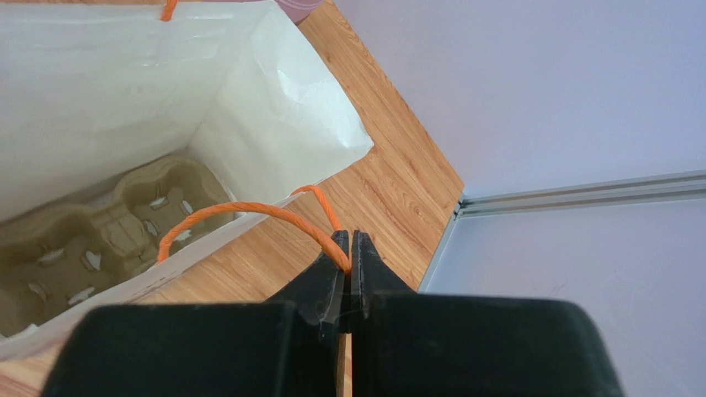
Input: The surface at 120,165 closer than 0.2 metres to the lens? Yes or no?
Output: no
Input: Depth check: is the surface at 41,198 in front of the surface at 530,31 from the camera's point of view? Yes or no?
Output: yes
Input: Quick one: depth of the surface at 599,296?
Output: approx. 0.509 metres
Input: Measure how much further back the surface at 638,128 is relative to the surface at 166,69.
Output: approx. 0.270 metres
